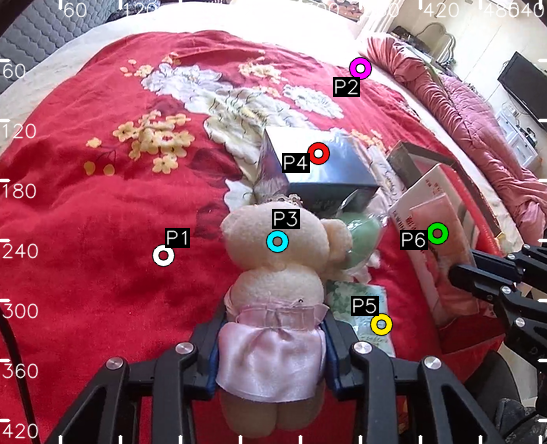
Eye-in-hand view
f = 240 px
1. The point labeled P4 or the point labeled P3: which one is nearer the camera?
The point labeled P3.
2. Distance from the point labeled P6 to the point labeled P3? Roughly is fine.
5 inches.
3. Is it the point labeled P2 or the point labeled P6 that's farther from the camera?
The point labeled P2.
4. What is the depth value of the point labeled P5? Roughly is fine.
6 inches.
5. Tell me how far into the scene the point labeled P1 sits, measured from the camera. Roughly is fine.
6 inches.
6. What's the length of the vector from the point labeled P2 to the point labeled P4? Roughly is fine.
31 inches.
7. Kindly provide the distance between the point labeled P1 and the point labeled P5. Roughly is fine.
6 inches.
